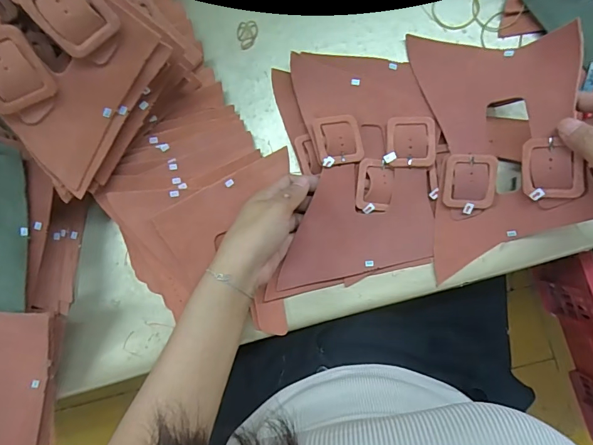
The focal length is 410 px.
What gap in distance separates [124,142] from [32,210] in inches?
4.69

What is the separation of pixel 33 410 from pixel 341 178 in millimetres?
400

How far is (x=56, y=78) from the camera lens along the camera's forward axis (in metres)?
0.31

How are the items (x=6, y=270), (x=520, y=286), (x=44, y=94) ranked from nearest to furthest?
1. (x=44, y=94)
2. (x=6, y=270)
3. (x=520, y=286)

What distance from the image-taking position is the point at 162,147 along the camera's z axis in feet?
1.34

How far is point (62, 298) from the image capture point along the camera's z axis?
457 millimetres

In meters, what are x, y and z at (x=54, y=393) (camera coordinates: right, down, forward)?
(-0.267, 0.188, 0.450)

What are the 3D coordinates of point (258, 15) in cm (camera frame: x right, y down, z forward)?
(-4.2, -22.7, 44.7)

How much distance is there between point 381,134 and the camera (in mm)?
414

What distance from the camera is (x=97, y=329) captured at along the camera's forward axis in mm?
459

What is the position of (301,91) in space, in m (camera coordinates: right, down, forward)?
(0.006, -0.139, 0.433)

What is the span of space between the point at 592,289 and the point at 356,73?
448mm

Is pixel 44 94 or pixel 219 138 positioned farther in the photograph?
pixel 219 138

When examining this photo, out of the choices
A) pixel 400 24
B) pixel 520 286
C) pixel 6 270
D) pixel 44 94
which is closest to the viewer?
pixel 44 94

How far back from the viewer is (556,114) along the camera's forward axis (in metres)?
0.34

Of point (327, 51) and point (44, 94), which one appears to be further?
point (327, 51)

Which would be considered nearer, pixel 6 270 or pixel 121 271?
pixel 6 270

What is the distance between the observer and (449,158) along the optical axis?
39.4cm

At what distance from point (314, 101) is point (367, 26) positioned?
0.10 m

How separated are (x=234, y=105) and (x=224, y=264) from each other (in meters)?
0.19

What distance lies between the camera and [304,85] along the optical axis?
0.43 metres

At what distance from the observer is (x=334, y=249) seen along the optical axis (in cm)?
41.9

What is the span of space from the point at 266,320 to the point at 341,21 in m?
0.33
